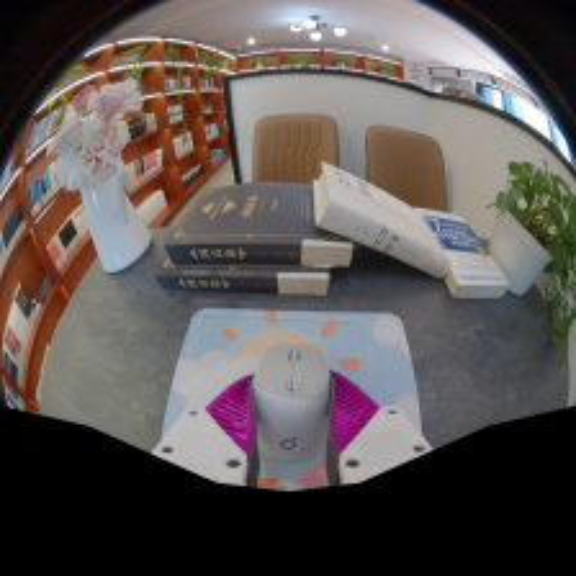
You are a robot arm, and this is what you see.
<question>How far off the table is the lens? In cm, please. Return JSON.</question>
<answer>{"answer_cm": 21.6}</answer>
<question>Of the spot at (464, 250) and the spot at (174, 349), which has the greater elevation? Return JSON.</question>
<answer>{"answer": "spot at (464, 250)"}</answer>
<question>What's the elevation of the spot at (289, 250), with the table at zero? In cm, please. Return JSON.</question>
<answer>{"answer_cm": 5.3}</answer>
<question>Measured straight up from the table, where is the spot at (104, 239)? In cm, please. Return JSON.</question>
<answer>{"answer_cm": 7.1}</answer>
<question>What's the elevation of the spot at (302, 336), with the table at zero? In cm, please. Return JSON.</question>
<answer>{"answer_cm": 0.0}</answer>
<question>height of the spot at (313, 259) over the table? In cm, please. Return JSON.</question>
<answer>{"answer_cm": 4.1}</answer>
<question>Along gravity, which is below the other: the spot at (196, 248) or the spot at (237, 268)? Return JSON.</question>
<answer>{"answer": "spot at (237, 268)"}</answer>
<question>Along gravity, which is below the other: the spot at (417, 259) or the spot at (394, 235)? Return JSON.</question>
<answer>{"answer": "spot at (417, 259)"}</answer>
